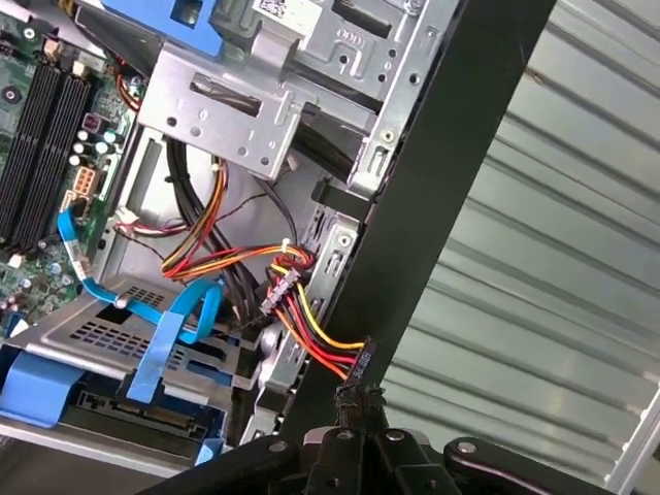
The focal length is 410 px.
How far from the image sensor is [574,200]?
1.214 feet

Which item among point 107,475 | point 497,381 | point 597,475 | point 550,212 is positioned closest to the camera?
point 107,475

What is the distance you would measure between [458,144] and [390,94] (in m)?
0.035

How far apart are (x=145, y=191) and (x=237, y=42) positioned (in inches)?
7.36

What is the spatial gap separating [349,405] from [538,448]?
14.53 inches

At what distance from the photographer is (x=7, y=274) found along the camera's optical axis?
0.987 ft

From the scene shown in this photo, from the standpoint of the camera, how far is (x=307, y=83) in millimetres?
170

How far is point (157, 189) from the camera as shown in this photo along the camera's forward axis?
31.6 centimetres

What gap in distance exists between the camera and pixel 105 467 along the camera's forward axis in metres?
0.264

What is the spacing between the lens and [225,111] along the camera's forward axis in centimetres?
16.6

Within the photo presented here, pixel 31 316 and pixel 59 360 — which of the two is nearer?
pixel 59 360

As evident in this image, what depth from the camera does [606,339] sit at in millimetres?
401

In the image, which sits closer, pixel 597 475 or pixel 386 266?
pixel 386 266

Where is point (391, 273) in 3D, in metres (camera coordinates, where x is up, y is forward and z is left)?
(-0.009, 0.177, -0.027)

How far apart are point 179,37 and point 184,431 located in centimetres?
17.5

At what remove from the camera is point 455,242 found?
1.192 feet

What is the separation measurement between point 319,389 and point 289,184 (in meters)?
0.188

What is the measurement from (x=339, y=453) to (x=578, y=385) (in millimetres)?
398

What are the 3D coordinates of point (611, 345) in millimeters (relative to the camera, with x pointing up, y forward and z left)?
(-93, 403, -281)

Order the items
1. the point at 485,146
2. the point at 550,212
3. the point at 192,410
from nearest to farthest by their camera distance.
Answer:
the point at 485,146 < the point at 192,410 < the point at 550,212

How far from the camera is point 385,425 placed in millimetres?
129

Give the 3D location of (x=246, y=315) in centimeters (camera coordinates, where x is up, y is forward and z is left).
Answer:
(-4.2, 27.7, 5.6)
